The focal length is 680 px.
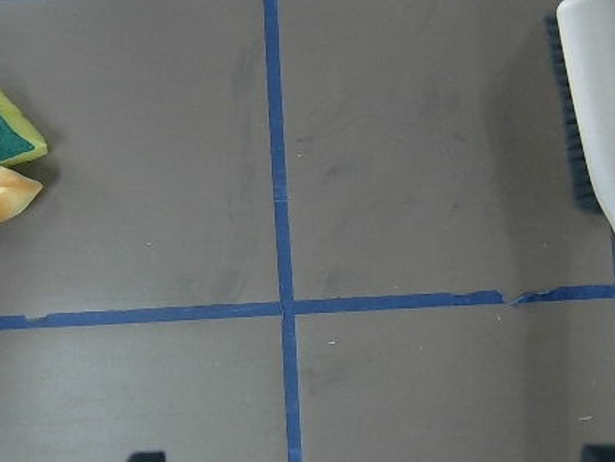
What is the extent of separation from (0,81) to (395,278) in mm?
321

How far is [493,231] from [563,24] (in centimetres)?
14.7

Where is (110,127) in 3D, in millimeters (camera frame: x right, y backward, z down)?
(-143, -492, -75)

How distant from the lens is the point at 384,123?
0.481 metres

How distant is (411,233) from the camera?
0.483 meters

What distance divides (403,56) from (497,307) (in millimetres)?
192

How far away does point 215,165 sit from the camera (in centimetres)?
48.9

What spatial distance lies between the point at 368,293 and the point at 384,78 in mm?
155

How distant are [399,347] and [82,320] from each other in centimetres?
23.1

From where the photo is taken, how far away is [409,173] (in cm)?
48.2

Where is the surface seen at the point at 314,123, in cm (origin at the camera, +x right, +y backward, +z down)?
(0.5, -48.3, -7.7)

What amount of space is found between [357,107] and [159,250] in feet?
0.578

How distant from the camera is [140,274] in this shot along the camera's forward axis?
0.495 m

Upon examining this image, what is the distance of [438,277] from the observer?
484 mm

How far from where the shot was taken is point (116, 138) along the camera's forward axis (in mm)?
492

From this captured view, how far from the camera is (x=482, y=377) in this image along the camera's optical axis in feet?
1.591

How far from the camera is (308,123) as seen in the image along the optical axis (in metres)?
0.484

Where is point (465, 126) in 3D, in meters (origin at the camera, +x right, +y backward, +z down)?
(0.113, -0.478, -0.075)
